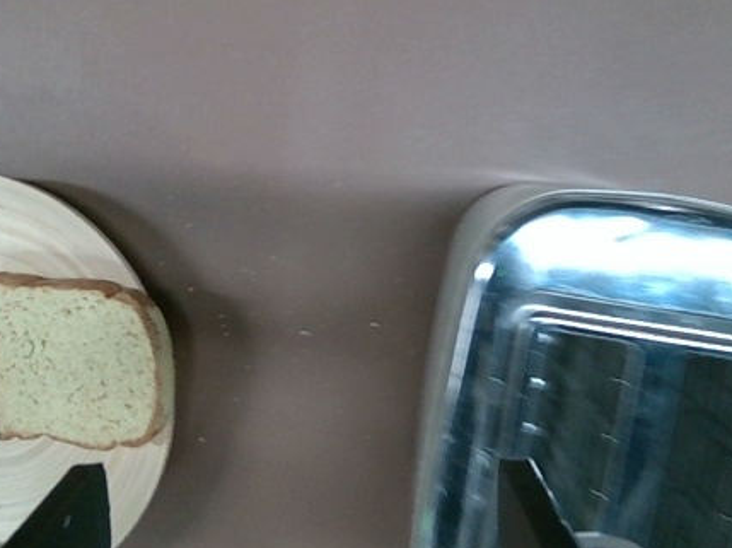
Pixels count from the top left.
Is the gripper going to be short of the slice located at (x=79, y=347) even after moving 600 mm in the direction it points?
No.
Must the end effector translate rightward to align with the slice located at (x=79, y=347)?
No.
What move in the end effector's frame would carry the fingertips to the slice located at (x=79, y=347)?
171 mm left / 53 mm down / 287 mm forward.
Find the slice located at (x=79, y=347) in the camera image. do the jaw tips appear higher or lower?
Lower.
